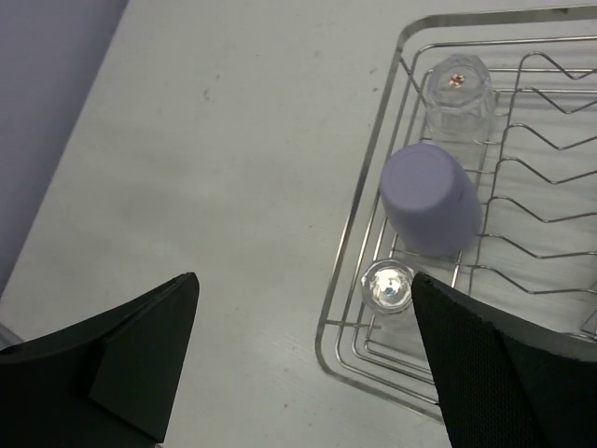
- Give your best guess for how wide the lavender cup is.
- To fit around the lavender cup, the fingers should spread 64 millimeters.
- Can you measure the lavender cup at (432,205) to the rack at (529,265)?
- The distance of the lavender cup at (432,205) from the rack at (529,265) is about 150 millimeters.
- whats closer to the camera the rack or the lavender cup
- When the rack and the lavender cup are compared by distance to the camera, the closer is the lavender cup.
